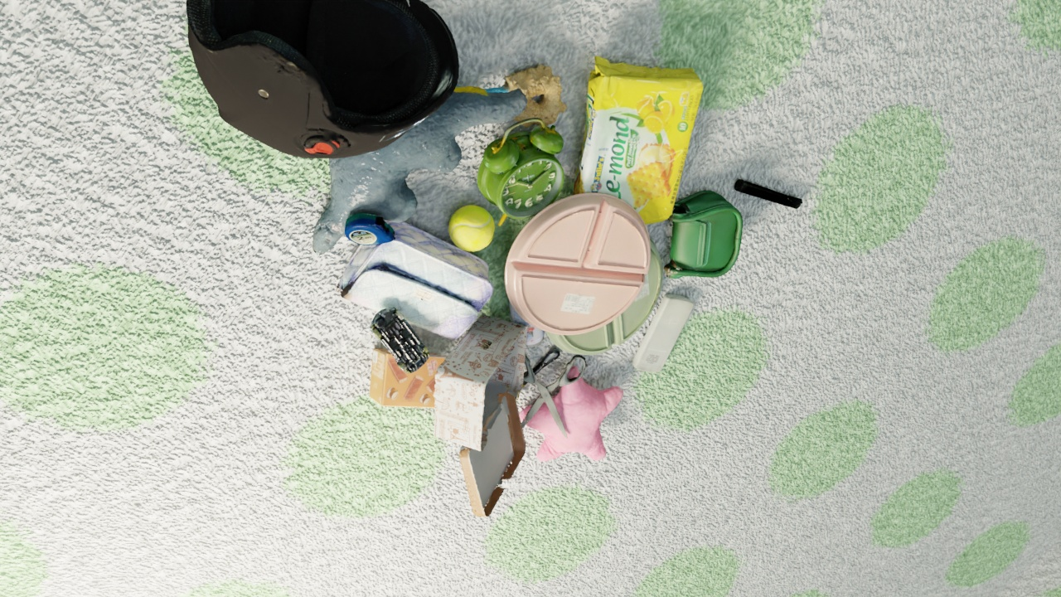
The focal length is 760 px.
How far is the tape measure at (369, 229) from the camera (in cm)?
97.4
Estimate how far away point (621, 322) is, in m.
1.186
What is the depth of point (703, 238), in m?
1.168
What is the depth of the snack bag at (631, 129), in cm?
108.3
